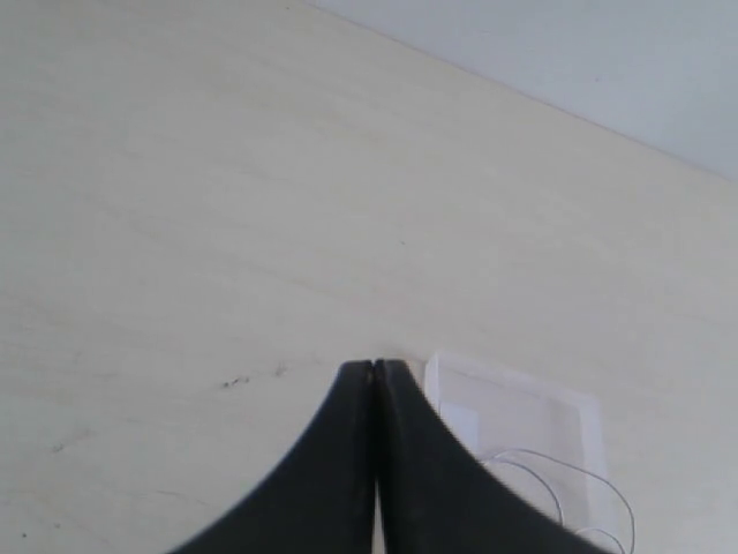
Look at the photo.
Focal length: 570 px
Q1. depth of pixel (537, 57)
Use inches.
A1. 21.1 inches.

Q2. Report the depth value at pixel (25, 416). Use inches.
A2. 10.1 inches.

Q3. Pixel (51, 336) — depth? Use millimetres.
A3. 280 millimetres.

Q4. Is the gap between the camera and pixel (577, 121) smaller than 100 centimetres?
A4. Yes.

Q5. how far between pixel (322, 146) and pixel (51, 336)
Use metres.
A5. 0.227 metres.

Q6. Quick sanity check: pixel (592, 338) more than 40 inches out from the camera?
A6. No.

